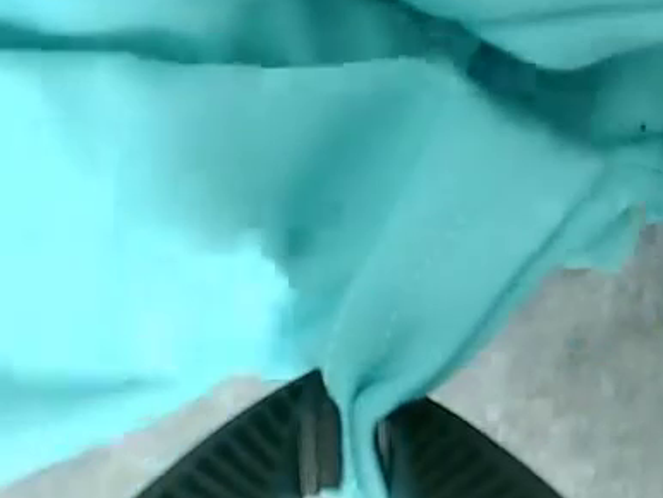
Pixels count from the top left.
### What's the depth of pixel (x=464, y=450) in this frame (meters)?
0.109 m

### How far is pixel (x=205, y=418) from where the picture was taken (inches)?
7.4 in

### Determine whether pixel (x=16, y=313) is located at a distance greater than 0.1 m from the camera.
yes

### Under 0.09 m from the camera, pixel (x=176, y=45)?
no

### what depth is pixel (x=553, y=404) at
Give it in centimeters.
18.5 cm

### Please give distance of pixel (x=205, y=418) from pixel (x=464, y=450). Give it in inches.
3.7 in

